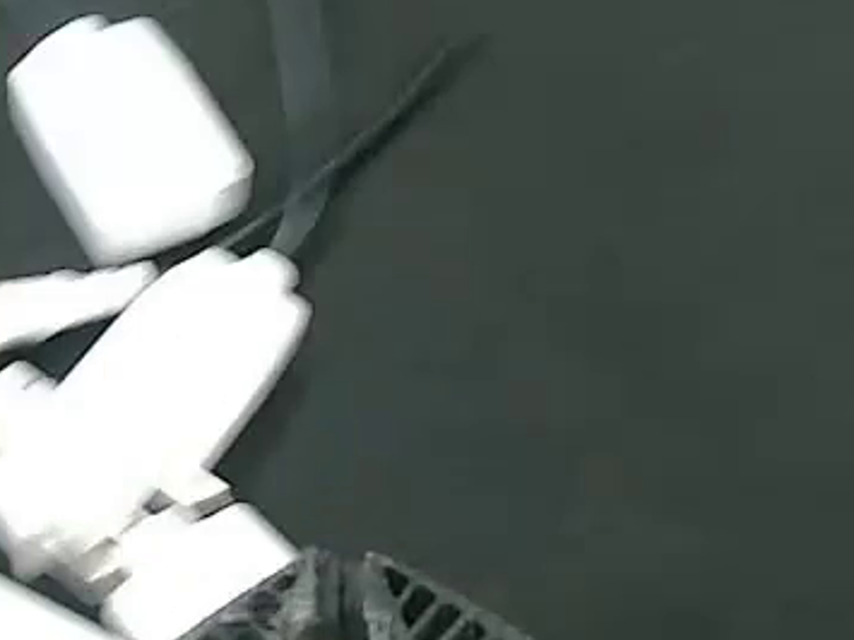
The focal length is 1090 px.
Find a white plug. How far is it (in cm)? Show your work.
Position in the image: (138, 155)
Opposite edges: (61, 27), (188, 237)
Size in the image = √((188 - 61)² + (237 - 27)²) = 245 px
Physical size ≈ 5.1 cm
Distance = focal length · physical size / size in the image = 1090 · 5.1 / 245 = 22.7 cm
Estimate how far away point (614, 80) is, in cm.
29.6
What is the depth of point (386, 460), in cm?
24.6
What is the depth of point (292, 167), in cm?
26.1
